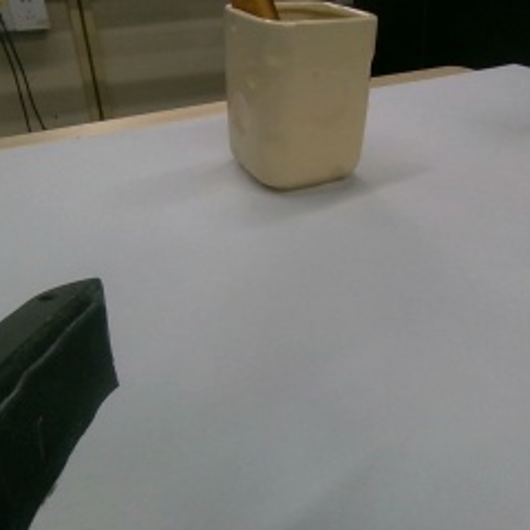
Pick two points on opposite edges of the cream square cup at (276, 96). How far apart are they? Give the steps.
Physical size ≈ 9.4 cm
Edge pixels: (228, 96), (367, 96)
Size in pixels = 367 − 228 = 139 px
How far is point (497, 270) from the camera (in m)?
0.265
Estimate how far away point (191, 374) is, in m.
0.200
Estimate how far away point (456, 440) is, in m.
0.177
